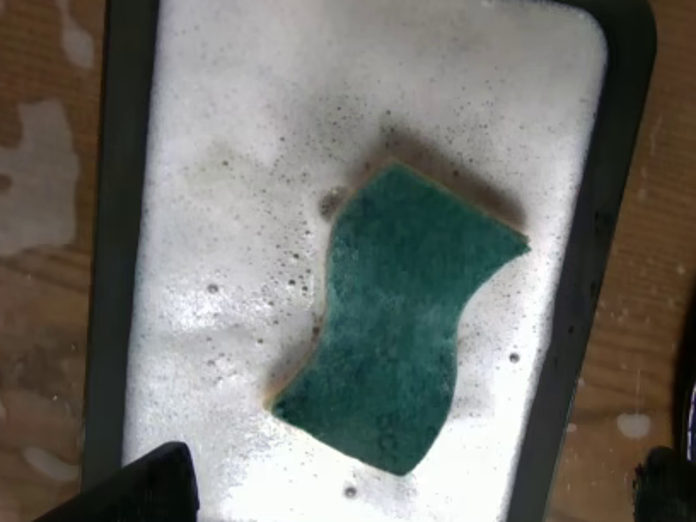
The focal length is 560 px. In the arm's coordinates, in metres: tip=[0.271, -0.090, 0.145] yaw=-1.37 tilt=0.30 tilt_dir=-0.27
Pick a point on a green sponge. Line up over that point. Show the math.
Green sponge: at (398, 313)
Spot straight below the gripper: (369, 301)
Error right in the picture ≈ 0.011 m
Error up in the picture ≈ -0.005 m
Picture right, in the arm's axes = (cos(yaw), sin(yaw)) = (cos(-1.37), sin(-1.37)) = (0.199, -0.980)
Picture up, in the arm's axes = (-sin(yaw), cos(yaw)) = (0.980, 0.199)
Move = error right * picture right + error up * picture up = 0.011 * (0.199, -0.980) + (-0.005) * (0.980, 0.199) = (-0.003, -0.012) m
Target = tip + move = (0.271, -0.090) + (-0.003, -0.012) = (0.268, -0.102) m
Distance to move = sqrt((-0.003)^2 + (-0.012)^2) = 0.012 m
Lined up to begin with (within 0.02 m)? 0.012 < 0.02, so yes
